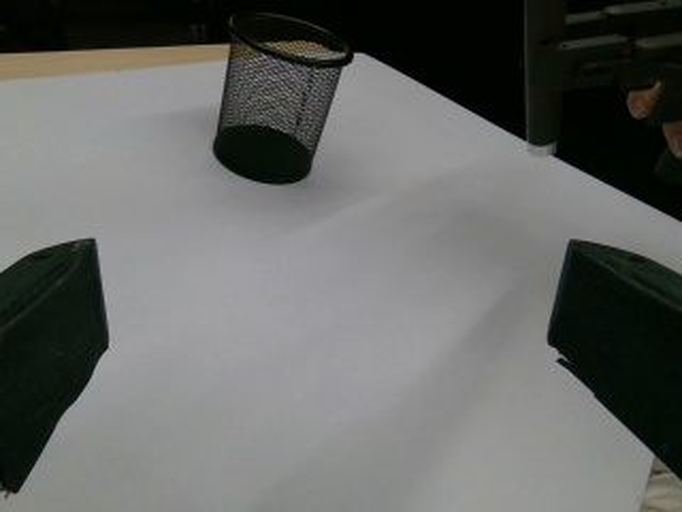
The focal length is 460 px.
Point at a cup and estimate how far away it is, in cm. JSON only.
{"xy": [290, 56], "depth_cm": 29.2}
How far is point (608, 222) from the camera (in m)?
0.47
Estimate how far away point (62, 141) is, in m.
0.33
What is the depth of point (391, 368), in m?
0.25
